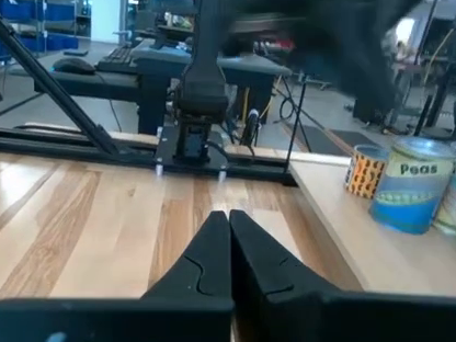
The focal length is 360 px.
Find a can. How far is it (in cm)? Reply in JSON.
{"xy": [413, 183], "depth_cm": 40.1}
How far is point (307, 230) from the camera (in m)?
0.486
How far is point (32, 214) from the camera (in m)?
0.446
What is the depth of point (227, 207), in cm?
52.2
